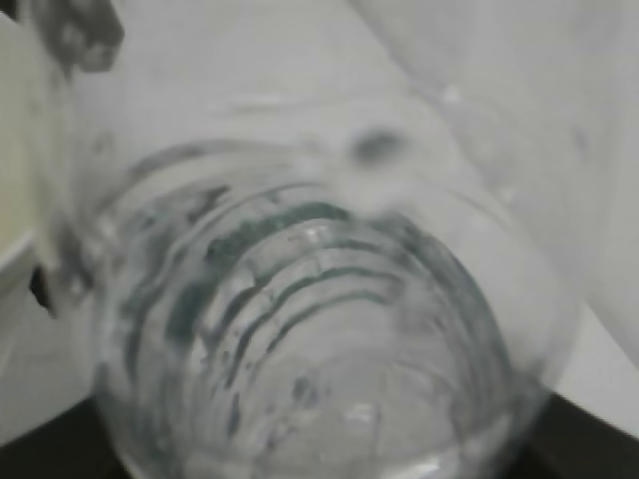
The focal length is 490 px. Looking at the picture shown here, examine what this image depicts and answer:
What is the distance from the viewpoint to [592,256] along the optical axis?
404mm

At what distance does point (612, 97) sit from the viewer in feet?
1.25

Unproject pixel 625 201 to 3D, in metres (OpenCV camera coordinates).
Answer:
(0.239, -0.016, 0.389)

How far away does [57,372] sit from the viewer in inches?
7.32

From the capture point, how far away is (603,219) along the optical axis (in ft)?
1.30

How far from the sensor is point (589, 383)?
1.090ft

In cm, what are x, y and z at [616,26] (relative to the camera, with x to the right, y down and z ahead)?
(22.3, -14.8, 37.4)

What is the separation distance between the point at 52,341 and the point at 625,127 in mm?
406

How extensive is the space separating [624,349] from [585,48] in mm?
235

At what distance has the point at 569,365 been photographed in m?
0.33

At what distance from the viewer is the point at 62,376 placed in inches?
7.32

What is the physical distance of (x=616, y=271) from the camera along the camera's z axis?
0.40 meters

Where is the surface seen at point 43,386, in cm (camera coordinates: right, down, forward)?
(-10.2, 6.0, 18.0)

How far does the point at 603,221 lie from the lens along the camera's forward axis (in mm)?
397
